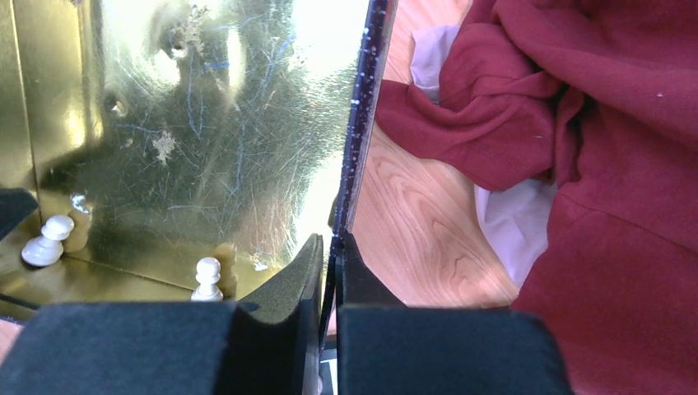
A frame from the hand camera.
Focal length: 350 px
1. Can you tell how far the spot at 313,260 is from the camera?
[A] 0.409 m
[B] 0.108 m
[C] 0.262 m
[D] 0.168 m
B
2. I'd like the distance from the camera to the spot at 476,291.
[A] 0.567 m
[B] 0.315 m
B
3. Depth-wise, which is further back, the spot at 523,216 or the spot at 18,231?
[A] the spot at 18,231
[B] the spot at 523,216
B
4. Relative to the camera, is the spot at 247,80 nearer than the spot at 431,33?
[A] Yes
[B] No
A
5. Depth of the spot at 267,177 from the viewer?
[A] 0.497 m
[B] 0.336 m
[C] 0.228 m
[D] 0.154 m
D
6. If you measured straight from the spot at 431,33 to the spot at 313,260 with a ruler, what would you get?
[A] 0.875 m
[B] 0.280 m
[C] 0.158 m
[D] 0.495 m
B
